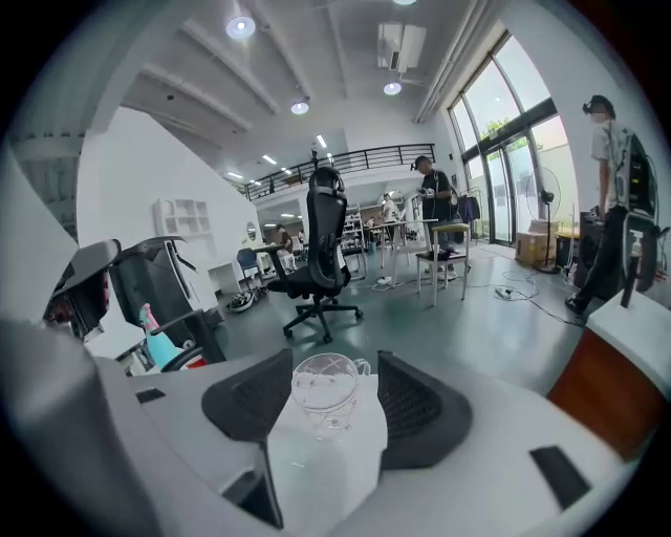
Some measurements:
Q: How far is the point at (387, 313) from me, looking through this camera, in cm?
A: 135.8 centimeters
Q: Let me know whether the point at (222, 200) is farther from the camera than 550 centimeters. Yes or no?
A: no
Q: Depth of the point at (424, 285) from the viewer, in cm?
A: 175.2 centimeters
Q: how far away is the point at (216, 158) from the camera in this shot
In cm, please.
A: 499.2 centimeters
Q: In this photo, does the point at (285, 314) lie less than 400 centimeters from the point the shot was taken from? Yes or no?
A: yes
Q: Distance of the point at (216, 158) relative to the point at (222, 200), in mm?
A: 4807 millimeters
